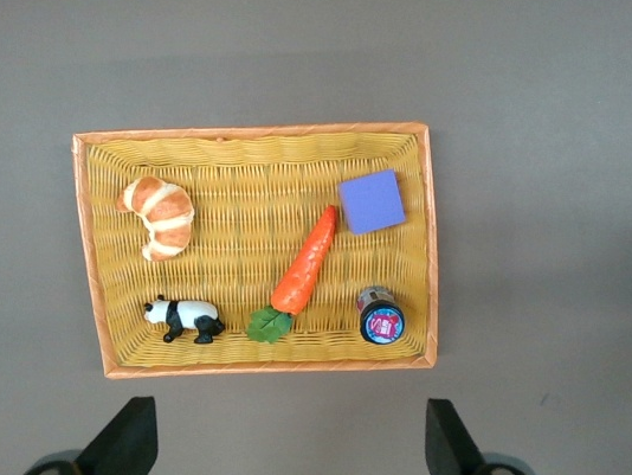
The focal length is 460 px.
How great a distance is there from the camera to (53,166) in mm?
568

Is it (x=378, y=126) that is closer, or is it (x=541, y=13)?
(x=378, y=126)

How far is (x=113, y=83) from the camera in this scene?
0.56 meters

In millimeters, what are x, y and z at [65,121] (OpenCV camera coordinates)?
(-305, -141, 562)

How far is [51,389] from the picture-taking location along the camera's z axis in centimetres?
59.8

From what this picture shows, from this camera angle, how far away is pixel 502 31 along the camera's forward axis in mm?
558

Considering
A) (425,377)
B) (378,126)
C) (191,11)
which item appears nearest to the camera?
(378,126)

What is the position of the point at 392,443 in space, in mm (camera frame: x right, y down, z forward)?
(104, 281, 613)

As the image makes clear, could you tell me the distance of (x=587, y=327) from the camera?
0.60m

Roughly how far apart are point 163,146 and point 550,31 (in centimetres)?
48.2

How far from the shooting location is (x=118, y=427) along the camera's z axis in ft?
0.42

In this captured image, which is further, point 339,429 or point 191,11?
point 339,429

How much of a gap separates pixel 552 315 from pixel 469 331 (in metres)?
0.11

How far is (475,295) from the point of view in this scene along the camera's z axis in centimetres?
59.2

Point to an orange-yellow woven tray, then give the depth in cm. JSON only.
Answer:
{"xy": [251, 133], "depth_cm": 50.5}

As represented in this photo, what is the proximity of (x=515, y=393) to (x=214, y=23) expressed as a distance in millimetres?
610

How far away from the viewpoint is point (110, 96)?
0.56m

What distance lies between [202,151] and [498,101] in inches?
14.33
